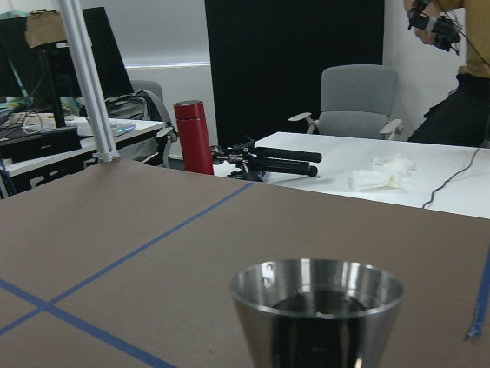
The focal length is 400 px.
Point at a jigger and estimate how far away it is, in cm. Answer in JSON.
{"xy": [317, 318], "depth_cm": 17.0}
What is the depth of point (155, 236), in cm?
57.0
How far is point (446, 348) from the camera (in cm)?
34.3
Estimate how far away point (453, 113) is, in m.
1.31
